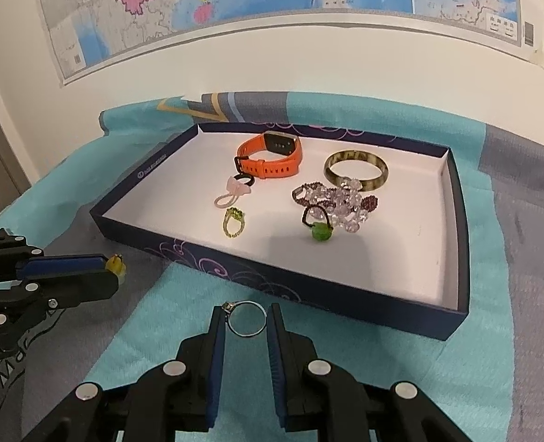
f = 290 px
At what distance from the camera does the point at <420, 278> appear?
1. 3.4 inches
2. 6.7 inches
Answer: 2.
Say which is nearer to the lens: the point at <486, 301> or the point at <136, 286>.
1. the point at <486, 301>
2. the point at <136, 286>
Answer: 1.
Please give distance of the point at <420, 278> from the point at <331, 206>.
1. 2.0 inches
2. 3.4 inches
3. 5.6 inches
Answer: 2.
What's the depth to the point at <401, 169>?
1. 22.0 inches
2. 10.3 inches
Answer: 2.
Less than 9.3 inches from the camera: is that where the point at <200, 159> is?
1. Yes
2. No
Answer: 2.
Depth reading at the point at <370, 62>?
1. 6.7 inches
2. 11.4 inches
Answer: 2.
